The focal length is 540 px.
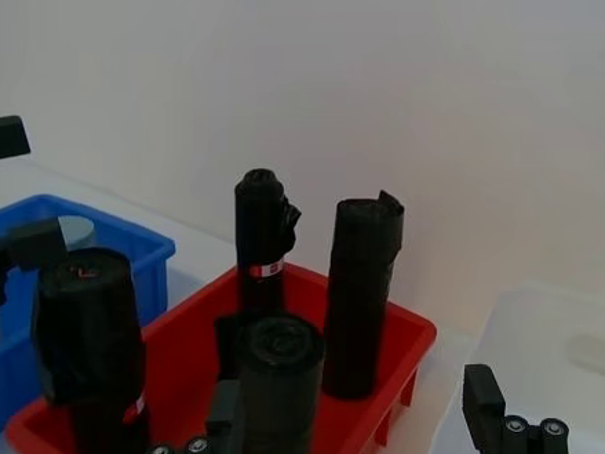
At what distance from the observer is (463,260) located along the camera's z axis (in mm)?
492

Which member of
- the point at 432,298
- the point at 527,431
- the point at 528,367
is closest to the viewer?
the point at 527,431

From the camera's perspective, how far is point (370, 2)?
0.444 metres

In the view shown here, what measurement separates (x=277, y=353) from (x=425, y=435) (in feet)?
0.744

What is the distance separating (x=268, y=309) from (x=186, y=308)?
0.220 ft

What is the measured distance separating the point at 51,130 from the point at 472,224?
22.15 inches

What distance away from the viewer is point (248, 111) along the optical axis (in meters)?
0.555

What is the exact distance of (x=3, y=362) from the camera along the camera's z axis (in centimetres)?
37.5

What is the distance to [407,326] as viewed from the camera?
0.421 metres

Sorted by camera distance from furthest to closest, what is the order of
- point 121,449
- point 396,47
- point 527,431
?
point 396,47 → point 121,449 → point 527,431

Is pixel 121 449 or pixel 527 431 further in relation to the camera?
pixel 121 449

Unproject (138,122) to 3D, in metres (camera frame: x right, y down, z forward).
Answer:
(-0.190, -0.122, 0.645)

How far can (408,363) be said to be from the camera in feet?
1.245

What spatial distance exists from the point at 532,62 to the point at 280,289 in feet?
0.867

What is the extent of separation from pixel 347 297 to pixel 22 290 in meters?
0.332

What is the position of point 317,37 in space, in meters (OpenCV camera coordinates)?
(0.014, -0.169, 0.482)

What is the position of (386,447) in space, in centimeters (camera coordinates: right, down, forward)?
(6.3, 16.5, 40.3)

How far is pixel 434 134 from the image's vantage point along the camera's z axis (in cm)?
45.9

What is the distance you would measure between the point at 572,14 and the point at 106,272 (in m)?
0.350

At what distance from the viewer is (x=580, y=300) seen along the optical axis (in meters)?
0.382

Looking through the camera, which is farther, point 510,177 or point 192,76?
point 192,76

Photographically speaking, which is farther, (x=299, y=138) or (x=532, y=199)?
(x=299, y=138)

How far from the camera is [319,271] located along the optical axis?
1.926 ft
